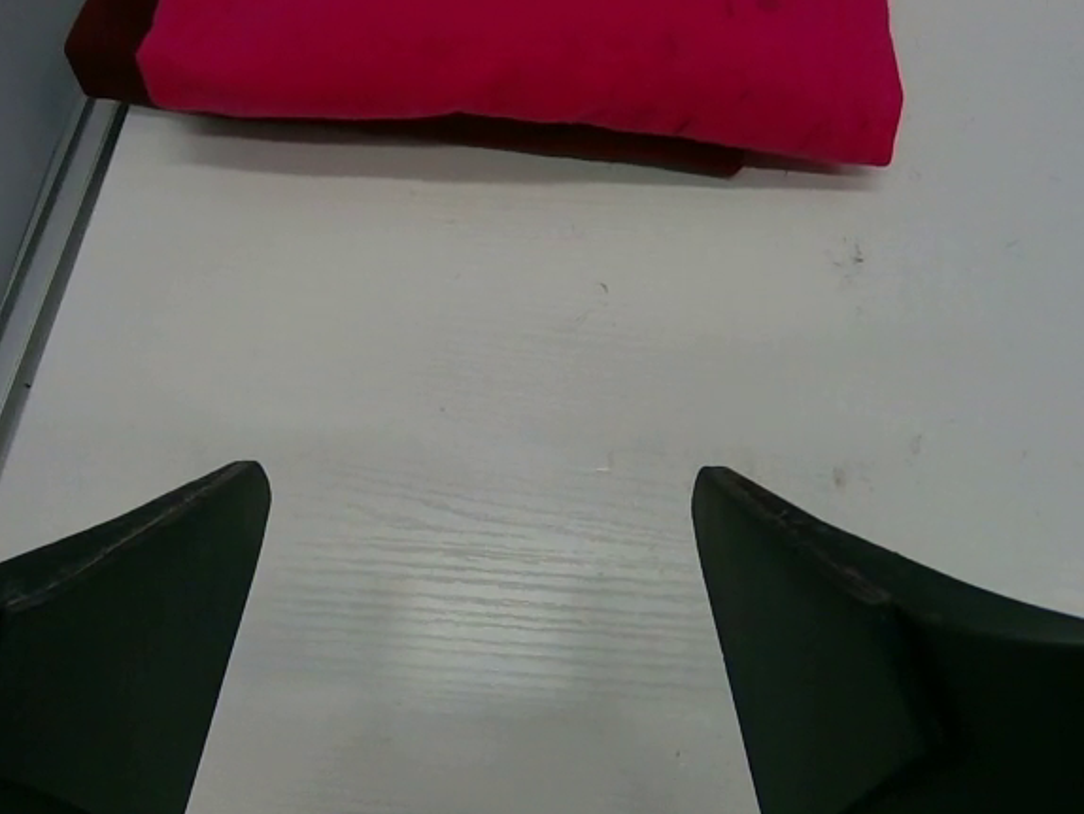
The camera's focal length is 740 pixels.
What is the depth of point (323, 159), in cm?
28.9
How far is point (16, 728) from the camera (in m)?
0.07
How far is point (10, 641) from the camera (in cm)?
7.3
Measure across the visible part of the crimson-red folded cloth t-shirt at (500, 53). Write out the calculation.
Physical size: about 30.1 cm
Opposite edges: (67, 53), (894, 53)
Size in pixels = 894 - 67 = 827 px
